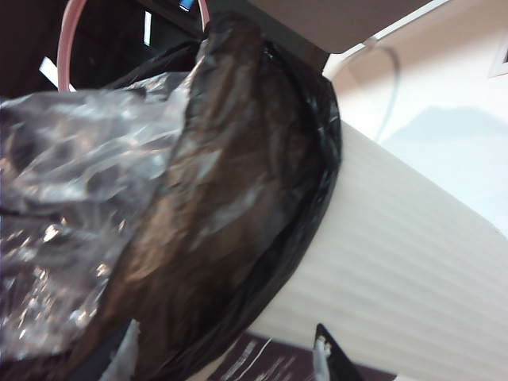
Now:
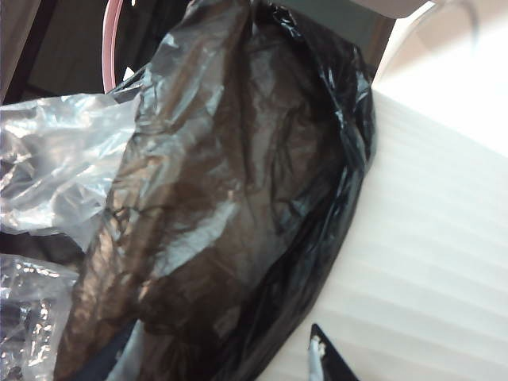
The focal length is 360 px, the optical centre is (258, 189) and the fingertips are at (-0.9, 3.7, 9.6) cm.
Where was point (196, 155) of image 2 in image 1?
[236, 148]
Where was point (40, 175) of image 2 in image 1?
[71, 155]
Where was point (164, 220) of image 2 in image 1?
[211, 194]
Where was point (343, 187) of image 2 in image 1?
[324, 183]
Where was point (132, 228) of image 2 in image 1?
[189, 198]
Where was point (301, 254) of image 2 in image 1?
[293, 230]
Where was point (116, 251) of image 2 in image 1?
[175, 214]
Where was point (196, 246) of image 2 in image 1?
[236, 213]
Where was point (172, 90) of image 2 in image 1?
[217, 99]
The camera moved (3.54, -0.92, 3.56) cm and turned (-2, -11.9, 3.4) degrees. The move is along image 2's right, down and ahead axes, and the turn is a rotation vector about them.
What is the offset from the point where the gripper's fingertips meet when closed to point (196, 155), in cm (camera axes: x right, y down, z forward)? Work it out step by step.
Same point in image 1: (236, 148)
Lens distortion: small
With the camera's turn undone = (236, 148) rotated by (2, 11.9, -3.4) degrees = (308, 134)
Shift in x = 308 - 196 = 112 px
Pixels from centre = 308 - 258 = 50 px
Depth = (focal length × move right - pixels from centre × move ahead) / shift = (360 × 3.54 - 50 × 3.56) / 112 = (1274.4 - 178) / 112 = 1096.4 / 112 = 9.8 cm
Right of the camera = (x - centre x) × depth / focal length = (196 - 258) × 9.8 / 360 = -1.7 cm
Down from the camera = (y - centre y) × depth / focal length = (155 - 189) × 9.8 / 360 = -0.9 cm
From the fingertips = (right, down, depth) - fingertips = (-1.7, -0.9, 9.8) - (-0.9, 3.7, 9.6) = (-0.8, -4.6, 0.2) cm
Is that point where the fingertips would close? no
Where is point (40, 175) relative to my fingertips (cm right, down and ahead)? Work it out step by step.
Same point in image 1: (71, 155)
Lens distortion: small
With the camera's turn undone = (71, 155) rotated by (2, 11.9, -3.4) degrees = (156, 154)
Shift in x = 156 - 40 = 116 px
Pixels from centre = 156 - 258 = -102 px
Depth = (focal length × move right - pixels from centre × move ahead) / shift = (360 × 3.54 - (-102) × 3.56) / 116 = (1274.4 - (-363.12)) / 116 = 1637.52 / 116 = 14.1 cm
Right of the camera = (x - centre x) × depth / focal length = (40 - 258) × 14.1 / 360 = -8.5 cm
Down from the camera = (y - centre y) × depth / focal length = (175 - 189) × 14.1 / 360 = -0.5 cm
From the fingertips = (right, down, depth) - fingertips = (-8.5, -0.5, 14.1) - (-0.9, 3.7, 9.6) = (-7.6, -4.2, 4.5) cm
Is that point where the fingertips would close? no
